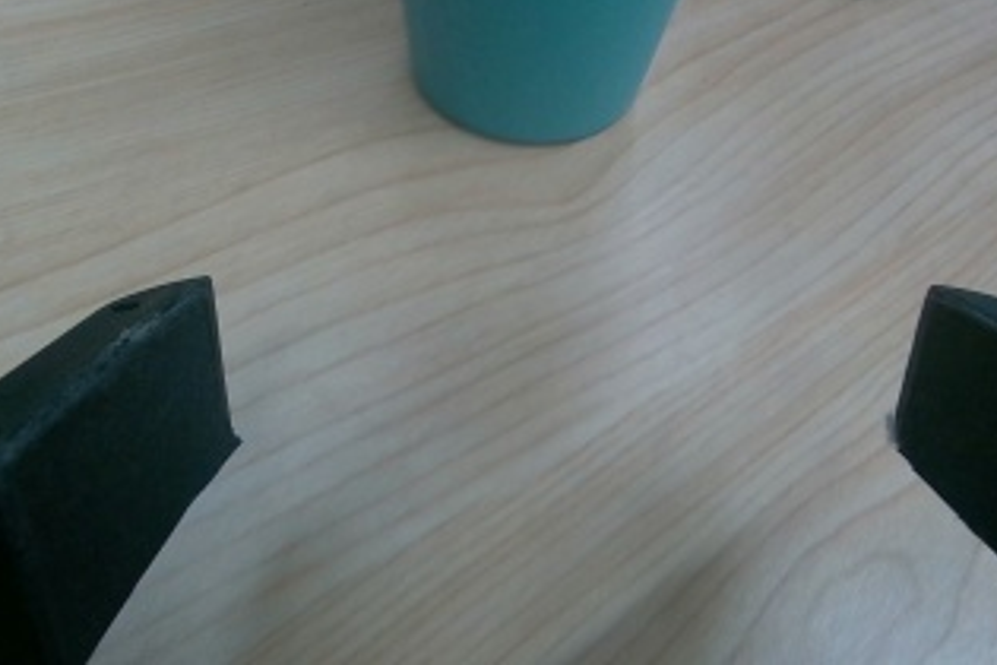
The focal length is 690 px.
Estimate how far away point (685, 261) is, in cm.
14.9
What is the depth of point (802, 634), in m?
0.11
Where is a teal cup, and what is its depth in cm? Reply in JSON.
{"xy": [542, 14], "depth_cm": 13.3}
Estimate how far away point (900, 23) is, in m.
0.21
